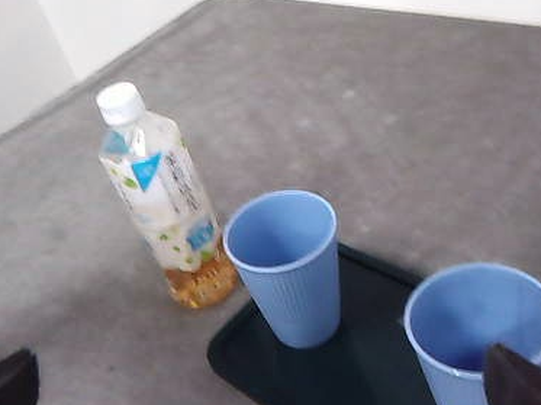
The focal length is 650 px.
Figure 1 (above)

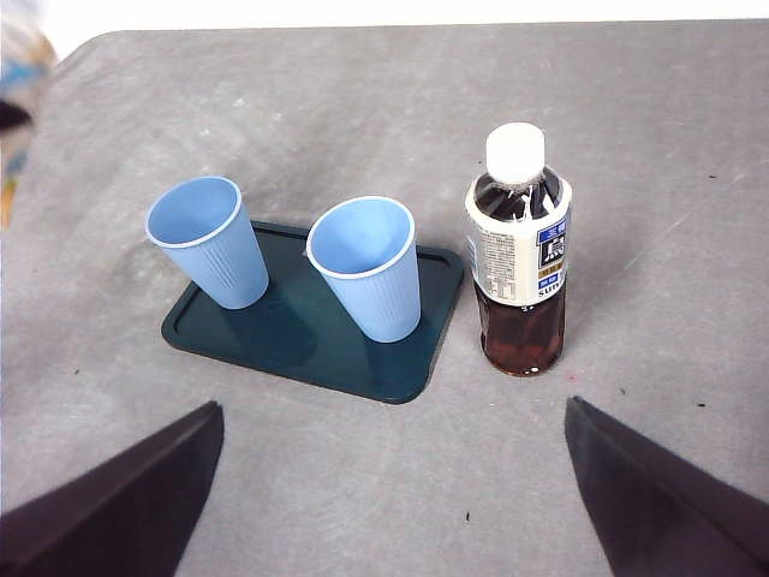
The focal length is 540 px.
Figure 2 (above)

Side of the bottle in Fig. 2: right.
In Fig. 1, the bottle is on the left.
